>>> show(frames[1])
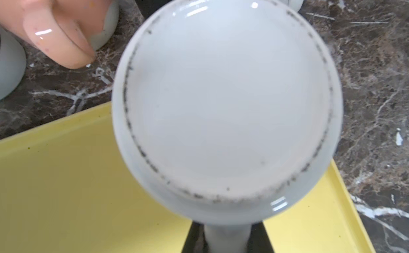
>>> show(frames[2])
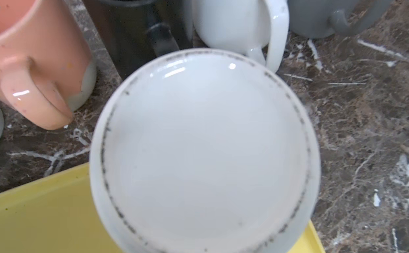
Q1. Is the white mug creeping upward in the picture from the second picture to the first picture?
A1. yes

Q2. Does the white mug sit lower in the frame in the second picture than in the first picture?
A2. yes

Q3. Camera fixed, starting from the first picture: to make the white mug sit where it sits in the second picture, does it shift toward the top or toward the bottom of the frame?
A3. toward the bottom

